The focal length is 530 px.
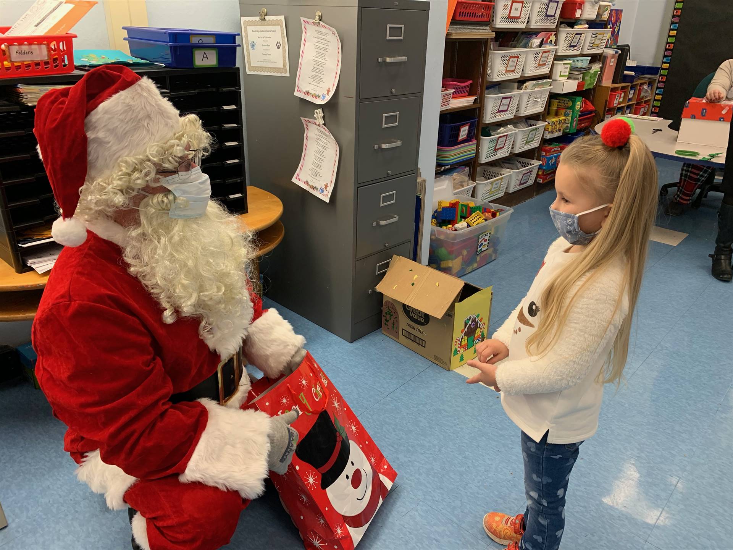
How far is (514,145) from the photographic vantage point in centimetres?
400

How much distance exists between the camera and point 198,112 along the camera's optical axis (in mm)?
2045

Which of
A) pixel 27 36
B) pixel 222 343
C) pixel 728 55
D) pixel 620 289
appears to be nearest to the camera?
pixel 620 289

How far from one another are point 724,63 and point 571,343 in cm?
348

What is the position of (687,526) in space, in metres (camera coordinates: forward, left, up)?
(1.60, -0.97, -0.76)

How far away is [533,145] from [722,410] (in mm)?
2616

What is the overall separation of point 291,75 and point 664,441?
6.75 feet

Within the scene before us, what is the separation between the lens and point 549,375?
108cm

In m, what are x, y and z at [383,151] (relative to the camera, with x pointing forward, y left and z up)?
(2.27, -0.07, 0.53)

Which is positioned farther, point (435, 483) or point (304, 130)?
point (304, 130)

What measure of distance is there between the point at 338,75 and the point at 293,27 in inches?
12.8

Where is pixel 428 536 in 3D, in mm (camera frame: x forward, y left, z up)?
(1542, -180, -765)

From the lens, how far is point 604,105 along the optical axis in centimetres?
488

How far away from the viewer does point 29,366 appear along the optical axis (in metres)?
2.04

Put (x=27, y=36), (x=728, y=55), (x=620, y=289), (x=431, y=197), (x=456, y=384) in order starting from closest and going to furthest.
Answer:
(x=620, y=289), (x=27, y=36), (x=456, y=384), (x=431, y=197), (x=728, y=55)

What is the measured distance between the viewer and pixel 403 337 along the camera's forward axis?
246cm

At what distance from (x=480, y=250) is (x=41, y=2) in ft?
7.93

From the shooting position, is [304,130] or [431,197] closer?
[304,130]

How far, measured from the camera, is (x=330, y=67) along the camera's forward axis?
6.88 feet

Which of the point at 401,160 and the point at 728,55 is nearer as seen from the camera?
the point at 401,160

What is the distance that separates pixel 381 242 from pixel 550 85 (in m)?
2.49

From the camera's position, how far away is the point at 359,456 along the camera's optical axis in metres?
1.54

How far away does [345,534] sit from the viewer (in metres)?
1.43
